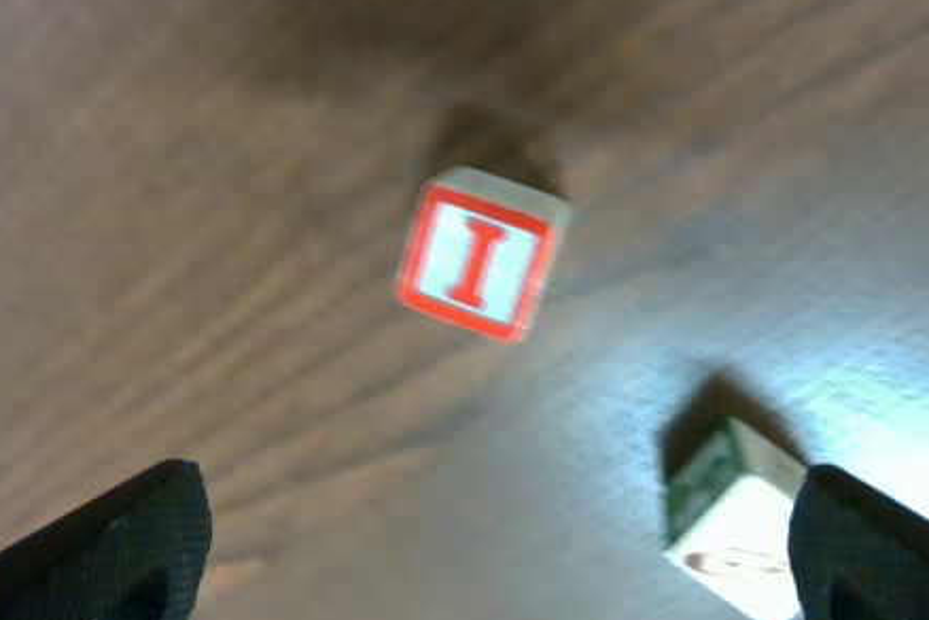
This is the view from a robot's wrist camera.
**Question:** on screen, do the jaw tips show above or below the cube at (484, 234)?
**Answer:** The jaw tips appear below the cube at (484, 234) in the 2D image.

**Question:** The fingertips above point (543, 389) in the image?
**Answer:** No.

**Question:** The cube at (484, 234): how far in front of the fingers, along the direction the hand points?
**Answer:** Estimated 6.6 cm.

